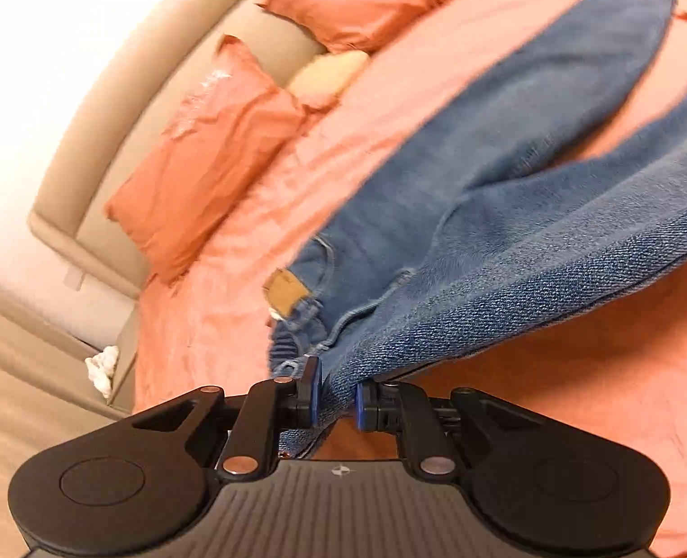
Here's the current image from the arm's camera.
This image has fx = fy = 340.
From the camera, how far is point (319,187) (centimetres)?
55.9
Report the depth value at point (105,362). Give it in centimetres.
118.6
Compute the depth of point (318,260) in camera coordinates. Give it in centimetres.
44.0
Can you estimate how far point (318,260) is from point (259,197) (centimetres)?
37.7
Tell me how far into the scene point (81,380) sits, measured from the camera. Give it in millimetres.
1113
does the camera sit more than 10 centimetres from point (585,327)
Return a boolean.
true
